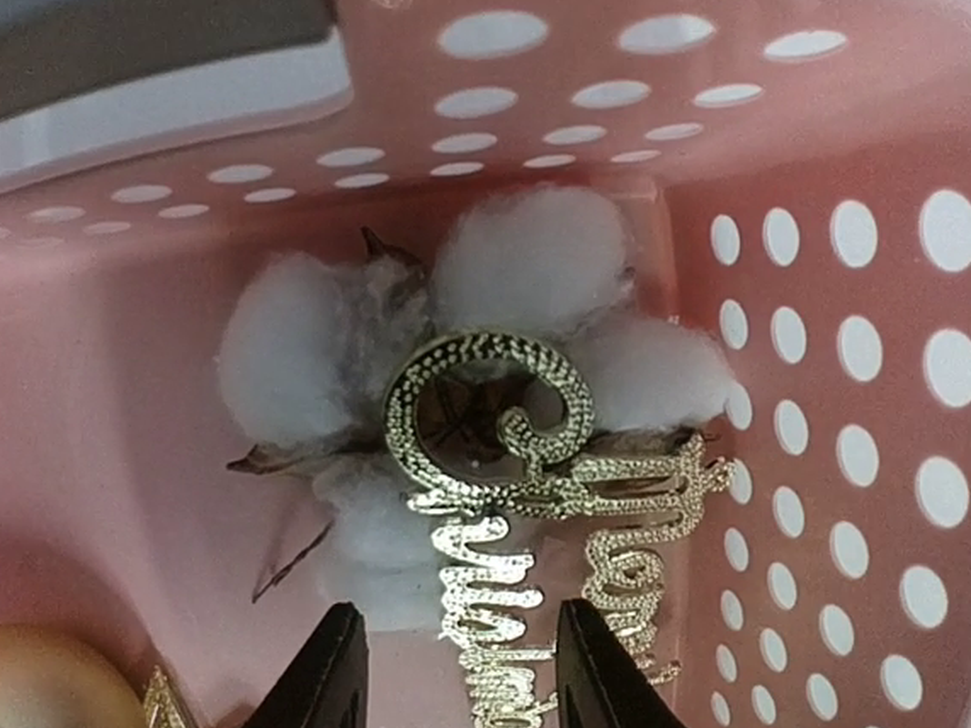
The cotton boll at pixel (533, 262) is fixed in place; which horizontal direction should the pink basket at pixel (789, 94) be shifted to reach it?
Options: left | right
left
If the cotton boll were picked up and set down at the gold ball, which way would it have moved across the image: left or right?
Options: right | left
left
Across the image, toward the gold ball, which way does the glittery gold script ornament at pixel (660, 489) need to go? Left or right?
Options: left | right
left
